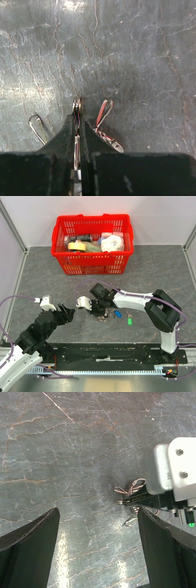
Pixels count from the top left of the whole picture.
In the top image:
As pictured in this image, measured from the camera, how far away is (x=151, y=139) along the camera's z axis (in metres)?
0.17

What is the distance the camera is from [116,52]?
148 mm

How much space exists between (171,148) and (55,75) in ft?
0.43

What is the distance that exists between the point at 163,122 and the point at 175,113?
13 millimetres

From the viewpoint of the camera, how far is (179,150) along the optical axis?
17.9cm

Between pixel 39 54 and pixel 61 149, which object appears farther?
pixel 39 54

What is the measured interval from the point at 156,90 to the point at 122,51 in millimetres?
46

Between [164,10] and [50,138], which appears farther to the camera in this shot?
[50,138]

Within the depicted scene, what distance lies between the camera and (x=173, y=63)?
0.509 ft

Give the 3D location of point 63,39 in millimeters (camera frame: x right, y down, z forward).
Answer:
(-28, -48, 141)

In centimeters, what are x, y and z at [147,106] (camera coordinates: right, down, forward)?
(4.4, 0.8, 16.4)

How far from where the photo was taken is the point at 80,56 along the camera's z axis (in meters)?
0.15

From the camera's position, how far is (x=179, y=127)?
0.566 ft

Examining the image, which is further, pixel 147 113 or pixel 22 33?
pixel 147 113

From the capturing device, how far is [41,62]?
145mm

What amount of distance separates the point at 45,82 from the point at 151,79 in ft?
0.30

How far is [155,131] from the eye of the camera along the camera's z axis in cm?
17.1
